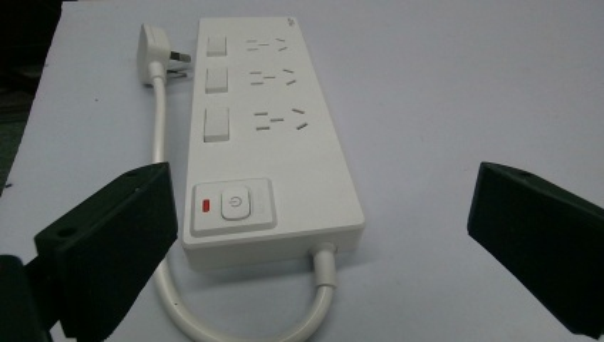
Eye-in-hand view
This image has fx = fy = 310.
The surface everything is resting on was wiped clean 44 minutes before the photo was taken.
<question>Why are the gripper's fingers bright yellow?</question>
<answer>They aren't yellow; the gripper's fingers are black or very dark.</answer>
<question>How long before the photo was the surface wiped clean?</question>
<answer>It was wiped clean 44 minutes before the photo.</answer>
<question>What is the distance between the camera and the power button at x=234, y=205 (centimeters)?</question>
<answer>14.3 cm</answer>
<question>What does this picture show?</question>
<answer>A white power strip with its cord and plug lies on a pale surface, with the dark fingers of a gripper at either side.</answer>
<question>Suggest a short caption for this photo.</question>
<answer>White power strip between gripper fingers</answer>
